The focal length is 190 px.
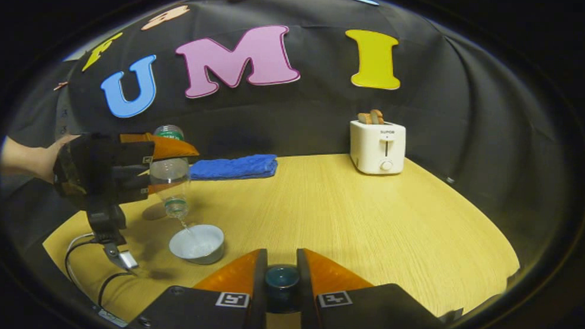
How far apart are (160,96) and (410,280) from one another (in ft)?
2.884

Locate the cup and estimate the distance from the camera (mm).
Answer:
(198,243), 240 mm

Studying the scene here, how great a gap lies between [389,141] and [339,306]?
47.6 centimetres

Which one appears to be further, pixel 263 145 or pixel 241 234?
pixel 263 145

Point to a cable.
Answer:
(66, 261)

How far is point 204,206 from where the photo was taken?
414 mm

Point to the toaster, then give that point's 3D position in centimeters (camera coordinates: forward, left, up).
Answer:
[378,145], at (46.0, -22.4, 5.9)

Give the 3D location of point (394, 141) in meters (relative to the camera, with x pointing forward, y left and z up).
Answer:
(0.445, -0.268, 0.073)

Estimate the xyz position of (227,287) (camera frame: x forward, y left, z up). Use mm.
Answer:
(75, 33, -72)

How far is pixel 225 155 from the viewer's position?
2.292ft

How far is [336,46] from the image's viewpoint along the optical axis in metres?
0.492

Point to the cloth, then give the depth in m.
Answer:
[235, 167], 0.629 m

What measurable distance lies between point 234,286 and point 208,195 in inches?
17.57

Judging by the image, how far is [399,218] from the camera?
302mm

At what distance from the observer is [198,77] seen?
1.733ft

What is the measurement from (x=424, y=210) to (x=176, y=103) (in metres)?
0.822

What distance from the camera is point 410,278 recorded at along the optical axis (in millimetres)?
165

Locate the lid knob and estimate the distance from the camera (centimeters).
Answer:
[282,277], 9.8 centimeters

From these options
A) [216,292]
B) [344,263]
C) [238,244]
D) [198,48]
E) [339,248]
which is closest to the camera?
[216,292]

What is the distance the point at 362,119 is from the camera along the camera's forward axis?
552 mm

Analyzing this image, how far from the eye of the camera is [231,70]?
527 millimetres

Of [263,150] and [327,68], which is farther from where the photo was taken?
[263,150]
